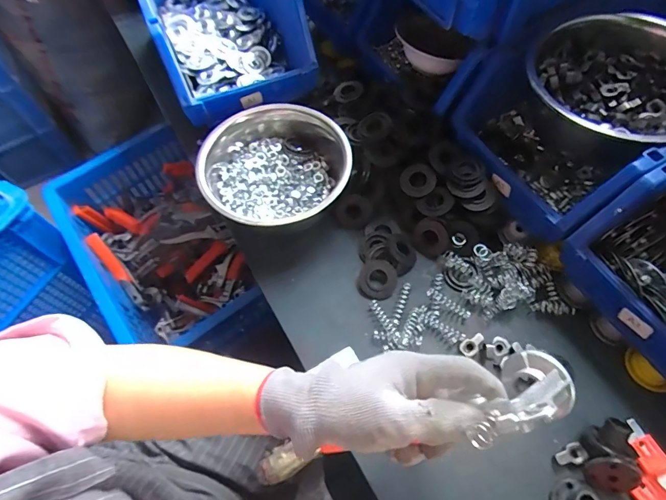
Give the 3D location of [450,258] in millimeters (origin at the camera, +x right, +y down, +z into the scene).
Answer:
(138, 11, 461)

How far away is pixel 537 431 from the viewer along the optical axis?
14.89 inches

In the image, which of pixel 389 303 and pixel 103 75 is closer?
pixel 389 303

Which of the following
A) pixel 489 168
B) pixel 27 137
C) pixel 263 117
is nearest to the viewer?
pixel 489 168

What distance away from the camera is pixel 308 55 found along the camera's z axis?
1.760 feet

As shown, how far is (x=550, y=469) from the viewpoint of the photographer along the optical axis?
14.46 inches

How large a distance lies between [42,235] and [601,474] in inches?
33.34

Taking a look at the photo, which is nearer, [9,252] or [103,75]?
[9,252]

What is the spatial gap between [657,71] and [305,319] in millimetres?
485

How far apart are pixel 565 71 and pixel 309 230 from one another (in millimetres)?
341

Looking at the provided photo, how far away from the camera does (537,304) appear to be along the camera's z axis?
17.30 inches

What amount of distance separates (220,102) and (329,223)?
0.235 m

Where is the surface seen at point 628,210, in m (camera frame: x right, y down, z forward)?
(0.274, -0.036, 0.363)

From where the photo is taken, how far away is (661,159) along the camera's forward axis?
353 millimetres

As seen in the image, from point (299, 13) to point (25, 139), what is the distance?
3.107ft

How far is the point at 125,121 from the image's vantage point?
4.270 ft

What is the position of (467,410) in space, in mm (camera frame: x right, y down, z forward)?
(78, 92, 227)

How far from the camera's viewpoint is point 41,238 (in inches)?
26.91

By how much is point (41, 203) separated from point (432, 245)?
28.35 inches

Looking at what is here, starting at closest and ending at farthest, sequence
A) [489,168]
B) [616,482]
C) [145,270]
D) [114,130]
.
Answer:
[616,482] → [489,168] → [145,270] → [114,130]

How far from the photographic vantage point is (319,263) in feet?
1.594

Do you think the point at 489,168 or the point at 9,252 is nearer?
the point at 489,168

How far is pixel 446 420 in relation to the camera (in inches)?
8.67
